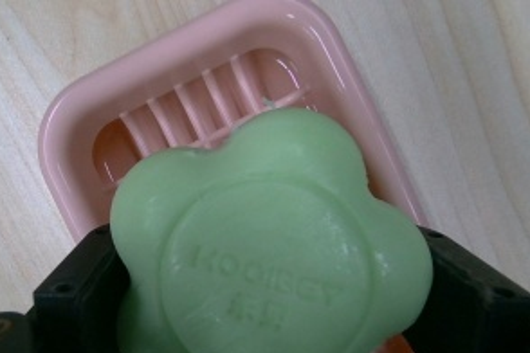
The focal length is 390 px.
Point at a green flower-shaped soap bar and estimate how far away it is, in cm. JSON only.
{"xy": [278, 263], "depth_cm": 6.7}
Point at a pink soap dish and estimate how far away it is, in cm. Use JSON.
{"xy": [256, 58], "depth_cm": 11.2}
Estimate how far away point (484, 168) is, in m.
0.129
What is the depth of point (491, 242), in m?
0.131
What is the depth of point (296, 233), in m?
0.066
